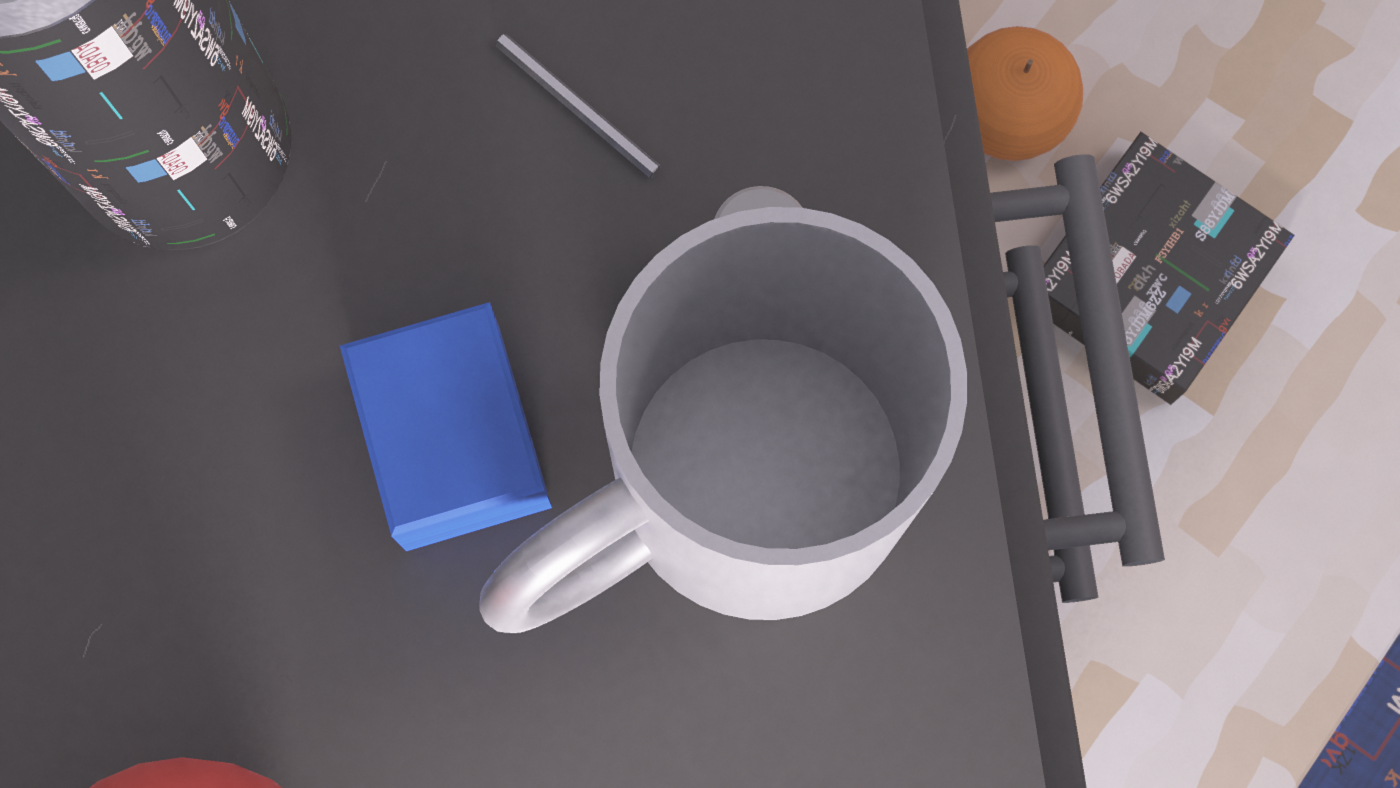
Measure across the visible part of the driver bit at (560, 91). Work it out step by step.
Actual size ≈ 5.1 cm
Edges: (498, 38), (656, 173)
Apparent size = sqrt((656 - 498)^2 + (173 - 38)^2) = 208 px
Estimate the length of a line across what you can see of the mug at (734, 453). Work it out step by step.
Actual size ≈ 6.1 cm
Edges: (600, 389), (902, 534)
Apparent size = sqrt((902 - 600)^2 + (534 - 389)^2) = 335 px
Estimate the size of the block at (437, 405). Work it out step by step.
Actual size ≈ 4.8 cm
Edges: (414, 324), (474, 530)
Apparent size = sqrt((474 - 414)^2 + (530 - 324)^2) = 215 px
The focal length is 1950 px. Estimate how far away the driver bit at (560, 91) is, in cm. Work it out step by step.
Distance from the camera = focal length * actual size / apparent size = 1950 * 5.1 / 208 = 47.8 cm
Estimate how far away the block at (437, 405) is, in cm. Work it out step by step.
Distance from the camera = focal length * actual size / apparent size = 1950 * 4.8 / 215 = 43.5 cm
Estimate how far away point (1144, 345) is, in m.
0.861
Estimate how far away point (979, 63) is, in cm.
86.8
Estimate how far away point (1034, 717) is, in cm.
43.9
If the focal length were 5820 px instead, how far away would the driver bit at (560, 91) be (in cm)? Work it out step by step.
Distance from the camera = focal length * actual size / apparent size = 5820 * 5.1 / 208 = 142.7 cm
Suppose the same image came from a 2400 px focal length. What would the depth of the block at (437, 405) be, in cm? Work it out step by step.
Distance from the camera = focal length * actual size / apparent size = 2400 * 4.8 / 215 = 53.6 cm
